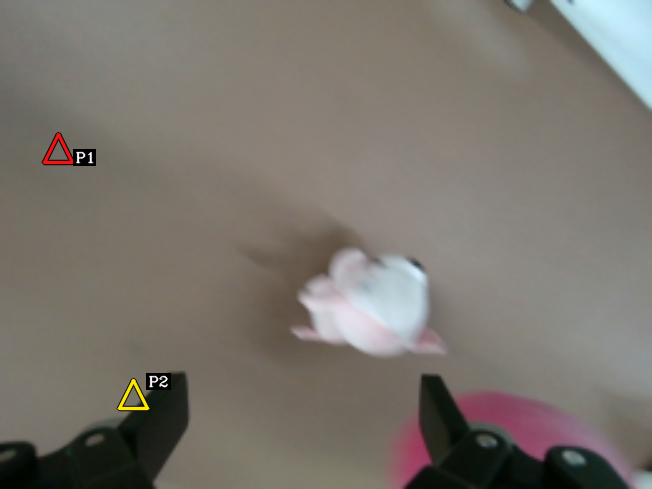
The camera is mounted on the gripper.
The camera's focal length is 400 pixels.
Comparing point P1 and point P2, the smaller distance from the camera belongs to point P1.
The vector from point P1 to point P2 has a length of 12.9 inches.
